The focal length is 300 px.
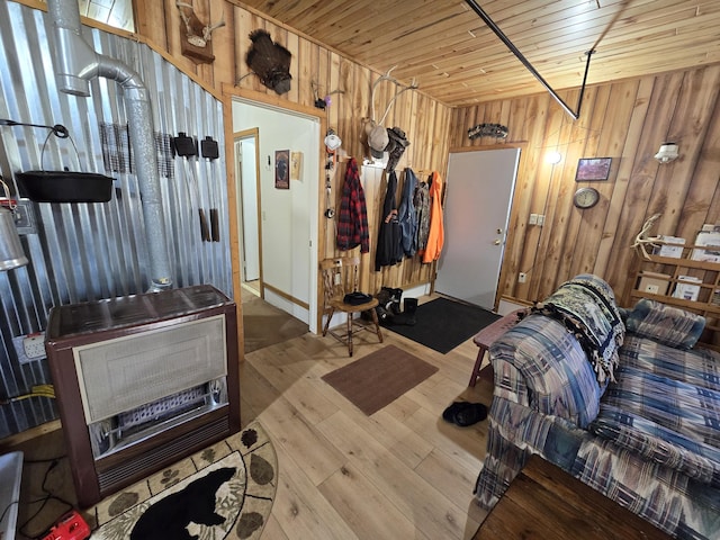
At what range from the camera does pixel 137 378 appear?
4.55ft

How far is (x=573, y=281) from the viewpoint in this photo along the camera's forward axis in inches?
91.1

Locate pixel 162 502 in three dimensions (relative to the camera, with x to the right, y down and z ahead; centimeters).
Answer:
(-93, 109, 141)

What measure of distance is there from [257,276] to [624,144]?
4657mm

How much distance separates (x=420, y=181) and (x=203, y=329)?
3123 mm

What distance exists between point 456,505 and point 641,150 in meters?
3.39

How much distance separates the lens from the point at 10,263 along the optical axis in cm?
122

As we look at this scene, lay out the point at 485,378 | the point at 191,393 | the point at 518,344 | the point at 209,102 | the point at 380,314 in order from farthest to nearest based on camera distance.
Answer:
1. the point at 380,314
2. the point at 485,378
3. the point at 209,102
4. the point at 191,393
5. the point at 518,344

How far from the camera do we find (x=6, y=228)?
1225mm

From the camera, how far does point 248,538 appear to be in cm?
128

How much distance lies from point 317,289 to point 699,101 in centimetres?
365

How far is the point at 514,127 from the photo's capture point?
11.6 ft

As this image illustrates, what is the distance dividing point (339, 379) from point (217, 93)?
2.24m

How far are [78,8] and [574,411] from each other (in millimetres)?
2780

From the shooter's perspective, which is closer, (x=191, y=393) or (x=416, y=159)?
(x=191, y=393)

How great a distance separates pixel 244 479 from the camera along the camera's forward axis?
1535 millimetres

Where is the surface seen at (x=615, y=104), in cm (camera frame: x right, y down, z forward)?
(244, -158, 286)

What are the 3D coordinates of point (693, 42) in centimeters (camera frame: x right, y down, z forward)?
(231, -158, 207)

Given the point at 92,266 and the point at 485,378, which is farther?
the point at 485,378

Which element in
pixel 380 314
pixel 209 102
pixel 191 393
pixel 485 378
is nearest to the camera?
pixel 191 393

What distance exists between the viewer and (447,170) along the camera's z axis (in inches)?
165

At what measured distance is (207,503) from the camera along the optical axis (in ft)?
4.63

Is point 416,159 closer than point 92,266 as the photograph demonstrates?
No
